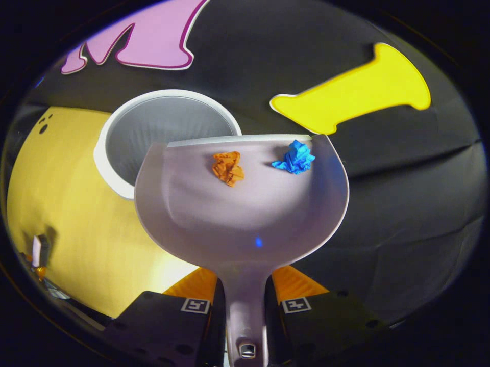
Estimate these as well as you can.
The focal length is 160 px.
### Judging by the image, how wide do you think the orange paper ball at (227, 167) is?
2.9 centimeters

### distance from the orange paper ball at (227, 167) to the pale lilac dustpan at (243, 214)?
5.6 centimeters

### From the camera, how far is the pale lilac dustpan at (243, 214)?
16.2 centimeters

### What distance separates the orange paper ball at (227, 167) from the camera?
16.6 centimeters

